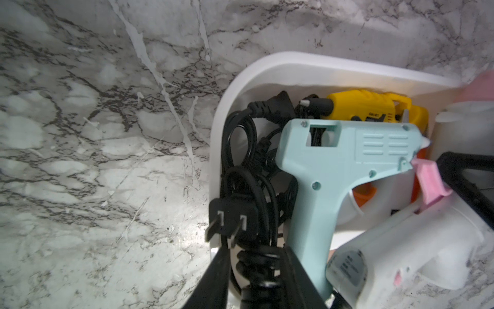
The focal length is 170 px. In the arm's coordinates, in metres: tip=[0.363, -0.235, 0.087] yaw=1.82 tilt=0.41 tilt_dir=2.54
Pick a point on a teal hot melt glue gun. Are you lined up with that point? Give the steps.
Teal hot melt glue gun: pixel (364, 151)
Where the gripper would land: (227, 197)
Offset right in the image ~ 0.077 m
Offset up in the image ~ 0.050 m
Image right, in the arm's axes = (cos(yaw), sin(yaw)) = (cos(1.82), sin(1.82)) = (-0.247, 0.969)
Image up, in the arm's axes = (-sin(yaw), cos(yaw)) = (-0.969, -0.247)
Move = offset right * image right + offset up * image up = 0.077 * (-0.247, 0.969) + 0.050 * (-0.969, -0.247) = (-0.067, 0.062) m
Goal = tip + move = (0.363, -0.235) + (-0.067, 0.062) = (0.296, -0.173) m
Distance to move = sqrt((-0.067)**2 + 0.062**2) = 0.091 m
Lined up (within 0.02 m)? 0.091 >= 0.02, so no
